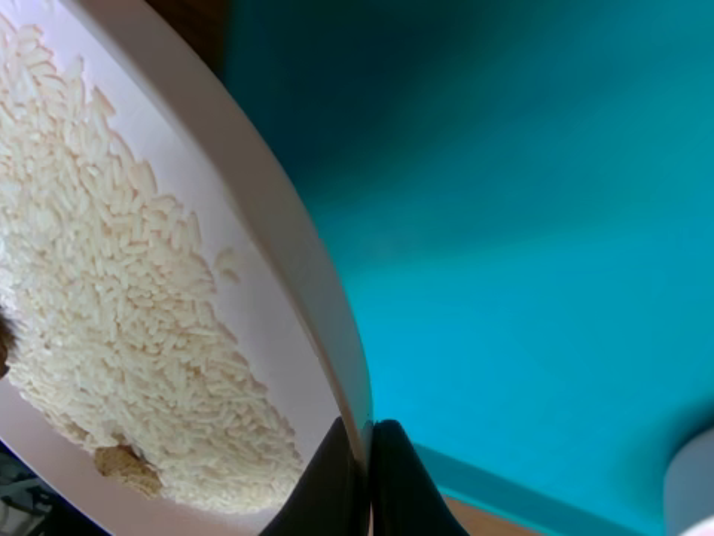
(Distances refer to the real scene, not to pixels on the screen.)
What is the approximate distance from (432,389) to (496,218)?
10.3 cm

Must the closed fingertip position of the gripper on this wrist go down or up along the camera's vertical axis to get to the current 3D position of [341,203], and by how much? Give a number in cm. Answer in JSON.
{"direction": "up", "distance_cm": 6.0}

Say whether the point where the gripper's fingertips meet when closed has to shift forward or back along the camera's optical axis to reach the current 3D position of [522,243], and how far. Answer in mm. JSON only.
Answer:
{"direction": "forward", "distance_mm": 92}

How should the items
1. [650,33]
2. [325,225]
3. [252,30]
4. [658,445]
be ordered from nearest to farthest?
[650,33], [252,30], [325,225], [658,445]

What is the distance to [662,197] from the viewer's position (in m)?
0.164

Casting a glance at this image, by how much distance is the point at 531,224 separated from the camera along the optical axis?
0.182 m

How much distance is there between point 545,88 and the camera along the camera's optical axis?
0.508 feet

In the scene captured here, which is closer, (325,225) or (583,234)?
(583,234)

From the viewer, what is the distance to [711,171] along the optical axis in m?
0.156

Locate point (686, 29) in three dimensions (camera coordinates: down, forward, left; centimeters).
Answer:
(-6.9, 13.6, -9.5)

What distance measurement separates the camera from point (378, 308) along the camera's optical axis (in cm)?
22.4

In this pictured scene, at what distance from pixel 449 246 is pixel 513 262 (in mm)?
26

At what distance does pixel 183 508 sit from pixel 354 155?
13.2cm

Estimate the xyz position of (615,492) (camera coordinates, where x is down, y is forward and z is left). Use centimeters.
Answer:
(12.1, 25.5, -14.0)

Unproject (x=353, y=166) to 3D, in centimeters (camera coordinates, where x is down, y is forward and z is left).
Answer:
(-3.9, 18.7, 0.1)

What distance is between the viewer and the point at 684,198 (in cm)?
16.3

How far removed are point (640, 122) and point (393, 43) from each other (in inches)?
3.31

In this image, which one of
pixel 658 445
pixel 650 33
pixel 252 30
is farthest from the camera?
pixel 658 445

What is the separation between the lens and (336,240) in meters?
0.209

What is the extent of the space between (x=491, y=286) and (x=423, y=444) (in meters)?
0.118

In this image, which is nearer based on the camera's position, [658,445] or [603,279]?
[603,279]

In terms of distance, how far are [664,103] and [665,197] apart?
1.30 inches

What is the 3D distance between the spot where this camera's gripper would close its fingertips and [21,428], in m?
0.118

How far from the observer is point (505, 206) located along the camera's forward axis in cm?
18.1

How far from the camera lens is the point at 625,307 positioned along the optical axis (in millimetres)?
192

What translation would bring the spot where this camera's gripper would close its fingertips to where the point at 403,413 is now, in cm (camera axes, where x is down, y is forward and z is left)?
(4.5, 16.6, -2.4)

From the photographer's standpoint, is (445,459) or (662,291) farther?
(445,459)
